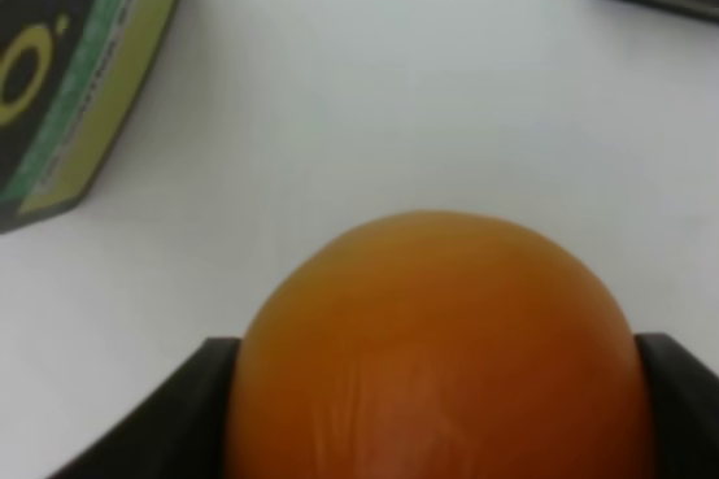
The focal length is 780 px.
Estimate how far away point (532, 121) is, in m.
0.182
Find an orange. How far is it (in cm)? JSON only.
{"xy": [443, 349], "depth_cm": 8.7}
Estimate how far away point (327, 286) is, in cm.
9.7
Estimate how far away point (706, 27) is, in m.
0.184
